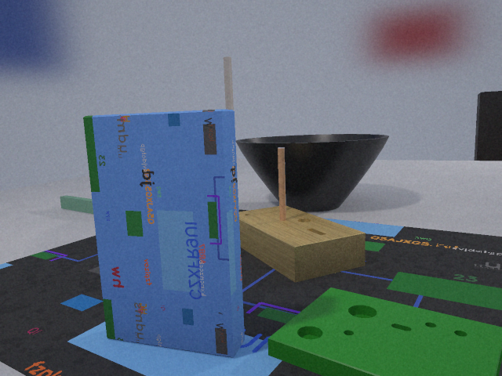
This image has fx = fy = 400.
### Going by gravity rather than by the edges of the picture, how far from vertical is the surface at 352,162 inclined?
around 32 degrees

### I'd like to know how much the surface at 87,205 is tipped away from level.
around 90 degrees

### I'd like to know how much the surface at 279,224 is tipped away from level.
around 1 degree

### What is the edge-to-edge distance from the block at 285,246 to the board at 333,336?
around 4 centimetres

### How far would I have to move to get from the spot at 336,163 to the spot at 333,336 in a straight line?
around 26 centimetres

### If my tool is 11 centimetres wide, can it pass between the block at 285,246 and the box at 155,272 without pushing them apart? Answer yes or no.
no

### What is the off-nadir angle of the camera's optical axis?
around 80 degrees

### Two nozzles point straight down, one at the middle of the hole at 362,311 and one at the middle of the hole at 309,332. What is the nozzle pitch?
around 4 centimetres

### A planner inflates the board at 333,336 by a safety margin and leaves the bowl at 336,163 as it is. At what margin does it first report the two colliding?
around 20 centimetres

